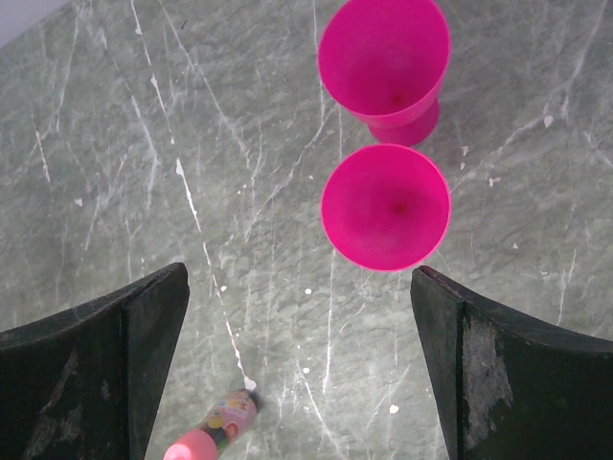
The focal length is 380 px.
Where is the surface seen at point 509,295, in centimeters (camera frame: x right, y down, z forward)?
(19.4, 6.8, 37.2)

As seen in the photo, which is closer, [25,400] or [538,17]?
[25,400]

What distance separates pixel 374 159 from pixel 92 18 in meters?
0.491

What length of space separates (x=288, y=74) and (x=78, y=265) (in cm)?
40.8

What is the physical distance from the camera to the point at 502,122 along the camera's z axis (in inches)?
14.43

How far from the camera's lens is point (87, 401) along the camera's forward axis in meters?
0.080

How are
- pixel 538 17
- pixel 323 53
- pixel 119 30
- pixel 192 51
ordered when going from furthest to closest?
1. pixel 119 30
2. pixel 192 51
3. pixel 538 17
4. pixel 323 53

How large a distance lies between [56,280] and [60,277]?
1.2 centimetres

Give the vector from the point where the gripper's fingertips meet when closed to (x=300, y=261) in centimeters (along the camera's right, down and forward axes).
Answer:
(-1.2, 2.2, 28.9)

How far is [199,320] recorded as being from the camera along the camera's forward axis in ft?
1.590

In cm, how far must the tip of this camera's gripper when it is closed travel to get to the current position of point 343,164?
12.0

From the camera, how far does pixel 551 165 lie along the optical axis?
1.167ft

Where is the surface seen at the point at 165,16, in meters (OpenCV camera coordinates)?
(-0.190, -0.270, 0.478)

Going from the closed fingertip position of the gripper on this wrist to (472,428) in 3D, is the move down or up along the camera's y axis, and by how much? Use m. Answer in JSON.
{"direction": "down", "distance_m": 0.035}

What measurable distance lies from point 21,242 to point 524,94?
0.709 meters

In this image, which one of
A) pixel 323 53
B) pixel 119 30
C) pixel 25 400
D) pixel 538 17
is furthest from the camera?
pixel 119 30

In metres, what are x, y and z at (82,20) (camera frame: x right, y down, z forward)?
(-0.322, -0.288, 0.519)

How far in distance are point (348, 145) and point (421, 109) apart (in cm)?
16.7

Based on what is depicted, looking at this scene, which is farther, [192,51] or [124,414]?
[192,51]

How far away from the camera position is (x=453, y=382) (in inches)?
4.26

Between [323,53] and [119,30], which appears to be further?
[119,30]

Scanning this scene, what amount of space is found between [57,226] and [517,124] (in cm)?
61.6

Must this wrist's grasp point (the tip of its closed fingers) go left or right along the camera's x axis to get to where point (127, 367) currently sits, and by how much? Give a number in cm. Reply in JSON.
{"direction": "left", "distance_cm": 4.5}

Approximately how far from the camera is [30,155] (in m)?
0.563

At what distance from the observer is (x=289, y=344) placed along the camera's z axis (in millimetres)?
448

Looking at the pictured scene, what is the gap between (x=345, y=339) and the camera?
0.427 metres

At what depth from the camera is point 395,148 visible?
242 mm
